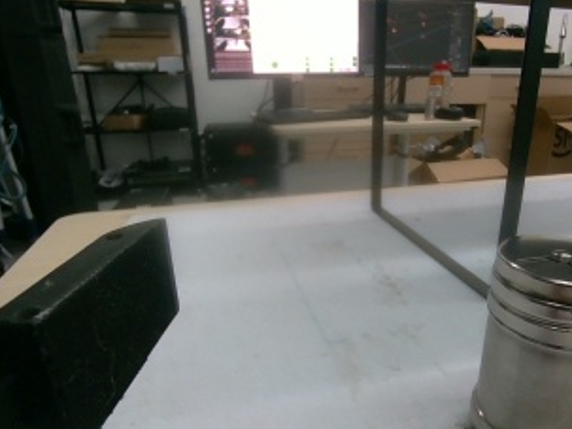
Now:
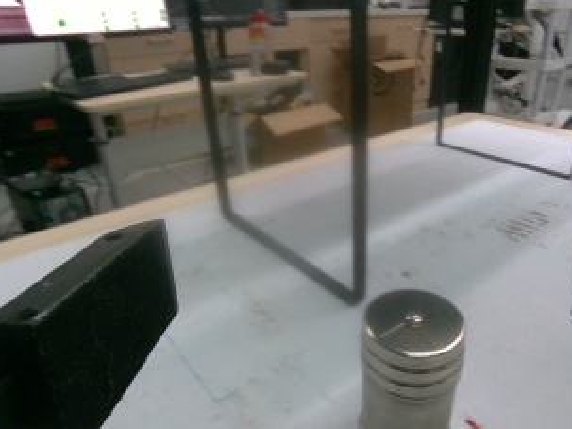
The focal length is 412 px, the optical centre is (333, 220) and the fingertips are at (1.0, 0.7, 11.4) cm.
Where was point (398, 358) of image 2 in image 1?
[537, 283]
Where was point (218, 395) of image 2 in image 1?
[329, 338]
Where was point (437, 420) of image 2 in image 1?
out of view
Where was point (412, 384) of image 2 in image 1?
[550, 323]
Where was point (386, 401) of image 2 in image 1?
[512, 348]
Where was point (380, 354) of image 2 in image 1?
[513, 279]
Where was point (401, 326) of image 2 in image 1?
[545, 257]
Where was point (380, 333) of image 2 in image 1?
[516, 258]
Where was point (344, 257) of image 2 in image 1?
[487, 260]
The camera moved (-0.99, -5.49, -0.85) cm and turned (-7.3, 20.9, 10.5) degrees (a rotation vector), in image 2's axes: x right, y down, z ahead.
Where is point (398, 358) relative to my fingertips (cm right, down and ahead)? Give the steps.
In image 1: (537, 283)
Lens distortion: small
Without the rotation = (537, 283) rotated by (7.3, -20.9, -10.5) degrees = (375, 205)
Shift in y = 205 − 358 = -153 px
Pixels from centre = 205 − 220 = -15 px
Depth = (focal length × move down − pixels from centre × move ahead) / shift = (412 × (-5.49) − (-15) × (-0.85)) / (-153) = (-2261.88 − 12.75) / (-153) = -2274.63 / (-153) = 14.9 cm
Right of the camera = (x − centre x) × depth / focal length = (398 − 333) × 14.9 / 412 = 2.4 cm
Down from the camera = (y − centre y) × depth / focal length = (358 − 220) × 14.9 / 412 = 5.0 cm
From the fingertips = (right, down, depth) − fingertips = (2.4, 5.0, 14.9) − (1.0, 0.7, 11.4) = (1.4, 4.3, 3.5) cm
Between the fingers? no
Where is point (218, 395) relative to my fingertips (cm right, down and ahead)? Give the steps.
In image 1: (329, 338)
Lens distortion: small
Without the rotation = (329, 338) rotated by (7.3, -20.9, -10.5) degrees = (193, 301)
Shift in y = 301 − 395 = -94 px
Pixels from centre = 301 − 220 = 81 px
Depth = (focal length × move down − pixels from centre × move ahead) / shift = (412 × (-5.49) − 81 × (-0.85)) / (-94) = (-2261.88 − (-68.85)) / (-94) = -2193.03 / (-94) = 23.3 cm
Right of the camera = (x − centre x) × depth / focal length = (218 − 333) × 23.3 / 412 = -6.5 cm
Down from the camera = (y − centre y) × depth / focal length = (395 − 220) × 23.3 / 412 = 9.9 cm
From the fingertips = (right, down, depth) − fingertips = (-6.5, 9.9, 23.3) − (1.0, 0.7, 11.4) = (-7.5, 9.2, 11.9) cm
Between the fingers? no
